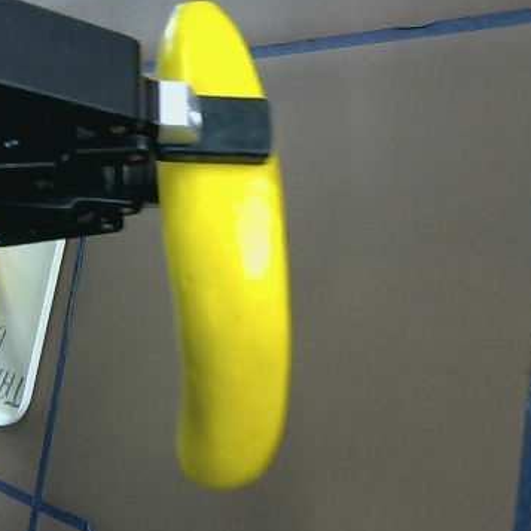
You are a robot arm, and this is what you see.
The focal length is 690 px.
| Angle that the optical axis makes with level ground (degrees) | 55 |
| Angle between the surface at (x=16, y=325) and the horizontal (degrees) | 1 |
